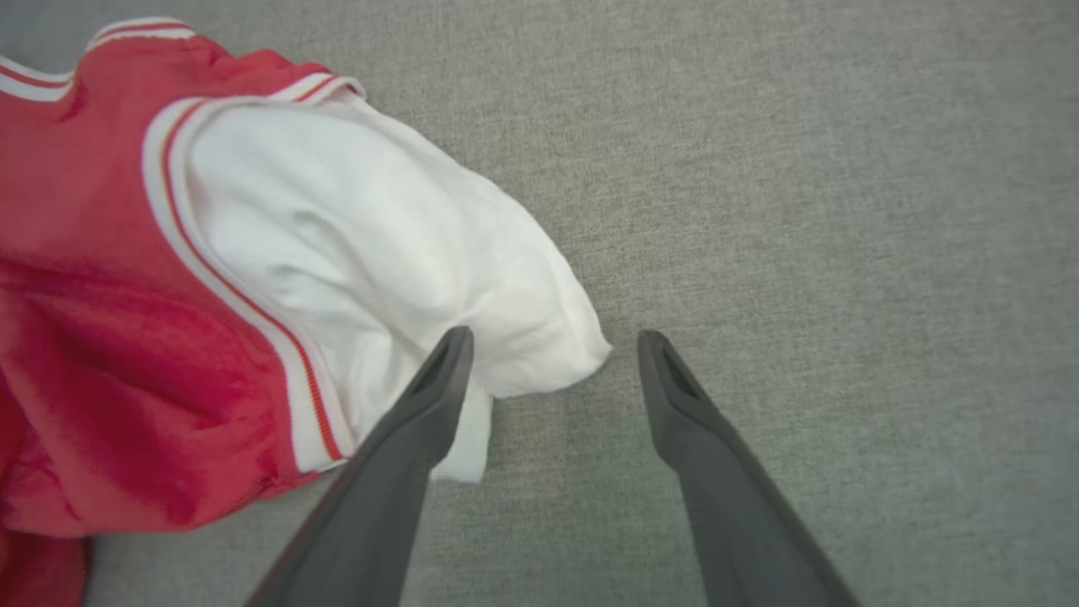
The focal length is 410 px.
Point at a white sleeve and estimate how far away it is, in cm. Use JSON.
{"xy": [368, 234], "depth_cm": 9.7}
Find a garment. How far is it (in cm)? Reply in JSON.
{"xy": [253, 243], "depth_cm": 9.8}
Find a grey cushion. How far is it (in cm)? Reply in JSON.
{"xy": [788, 165], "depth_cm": 12.0}
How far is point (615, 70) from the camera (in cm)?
13.1
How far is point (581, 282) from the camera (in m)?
0.122
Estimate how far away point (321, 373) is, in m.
0.114
